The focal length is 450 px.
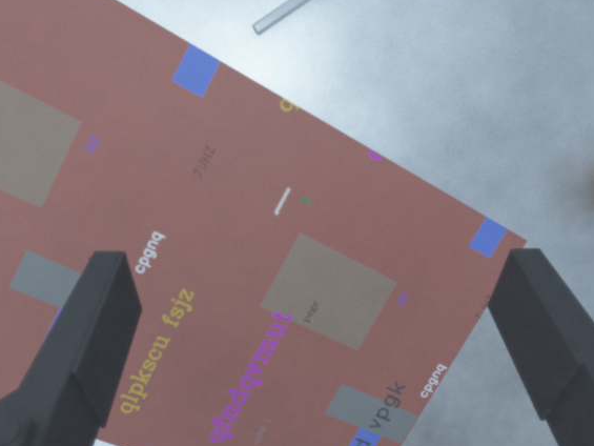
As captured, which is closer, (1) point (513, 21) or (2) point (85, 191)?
(2) point (85, 191)

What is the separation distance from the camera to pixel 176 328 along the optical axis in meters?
0.167

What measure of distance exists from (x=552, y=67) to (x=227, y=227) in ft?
0.545

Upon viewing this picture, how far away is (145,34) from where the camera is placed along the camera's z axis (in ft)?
0.474

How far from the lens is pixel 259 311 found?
17.1cm

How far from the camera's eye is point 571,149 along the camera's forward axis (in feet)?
0.713

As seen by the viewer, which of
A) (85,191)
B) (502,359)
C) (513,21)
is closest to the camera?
(85,191)

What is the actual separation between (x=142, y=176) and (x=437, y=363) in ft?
0.457

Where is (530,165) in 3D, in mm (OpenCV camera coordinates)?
(112, -27, 215)

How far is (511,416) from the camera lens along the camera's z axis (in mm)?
245

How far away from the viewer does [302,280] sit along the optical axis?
0.171 m

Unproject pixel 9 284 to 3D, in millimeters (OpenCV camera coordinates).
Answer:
(-98, 21, 154)

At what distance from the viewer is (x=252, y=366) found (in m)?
0.175

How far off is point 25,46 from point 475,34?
0.574ft

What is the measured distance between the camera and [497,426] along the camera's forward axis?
24.5 cm

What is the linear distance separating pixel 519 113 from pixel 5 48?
20.6 centimetres
